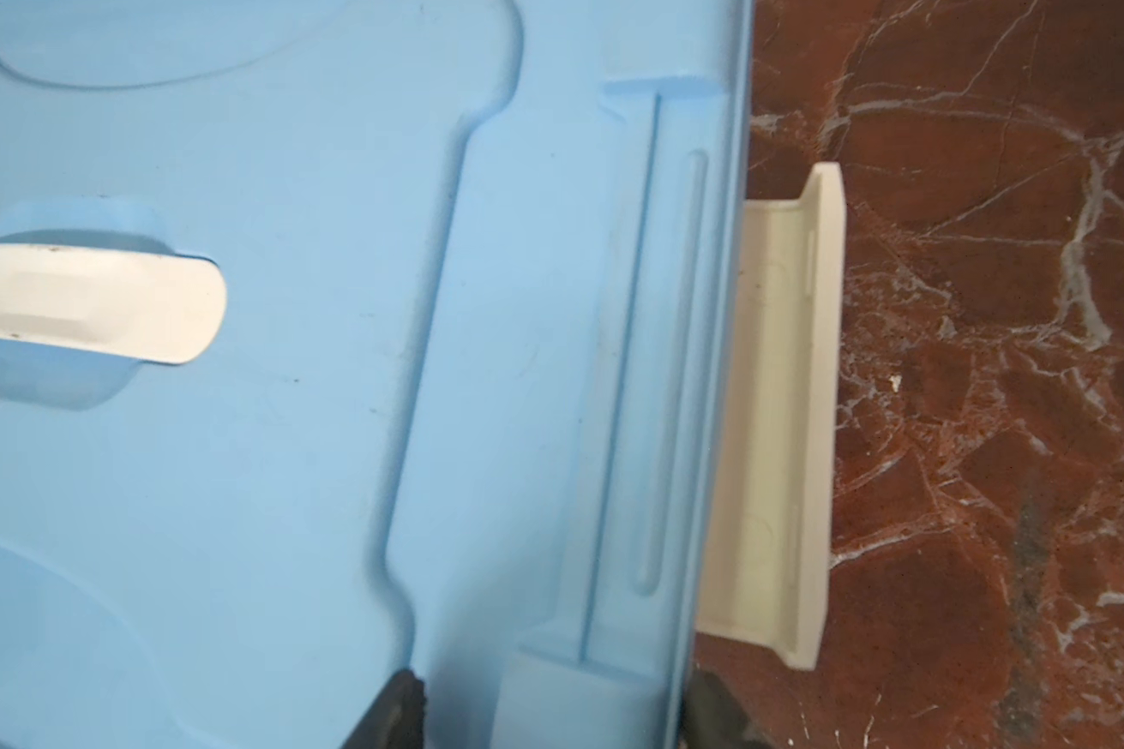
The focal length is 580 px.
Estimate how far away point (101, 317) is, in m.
0.149
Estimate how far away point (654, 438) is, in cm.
9.6
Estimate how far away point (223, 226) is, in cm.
14.4
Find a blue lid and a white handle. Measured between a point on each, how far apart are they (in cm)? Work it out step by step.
Blue lid: at (375, 78), depth ≈ 13.8 cm
White handle: at (95, 300), depth ≈ 15.1 cm
Offset in the image plane ≈ 9.1 cm
Depth offset = 15.1 − 13.8 = 1.3 cm
Total distance = √(offset in the image plane² + depth offset²) = √(9.1² + 1.3²) = 9.2 cm
